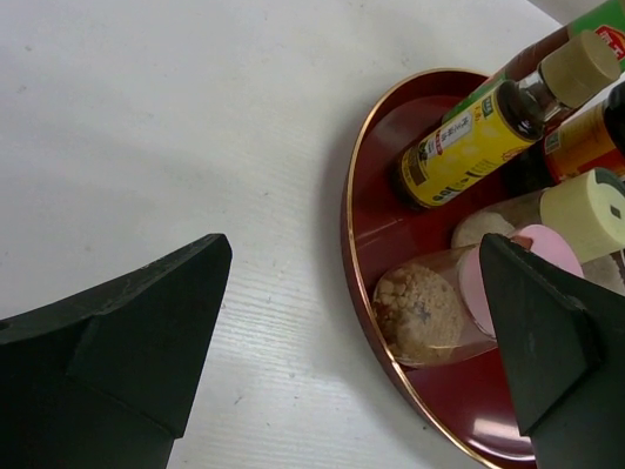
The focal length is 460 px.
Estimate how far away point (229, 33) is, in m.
0.30
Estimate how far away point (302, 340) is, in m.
0.25
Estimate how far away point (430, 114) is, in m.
0.37
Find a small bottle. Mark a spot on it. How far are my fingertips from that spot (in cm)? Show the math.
Where the fingertips would meet: pixel (352, 244), depth ≈ 14.9 cm
Small bottle: pixel (508, 119), depth ≈ 23.7 cm
Ahead = object depth − fingertip depth = 23.7 − 14.9 = 8.8 cm
Right of the fingertips ≈ 7.8 cm
Down from the fingertips ≈ -5.5 cm
Distance = √(ahead² + right² + down²) = √(8.8² + 7.8² + (-5.5)²) = 13.0 cm
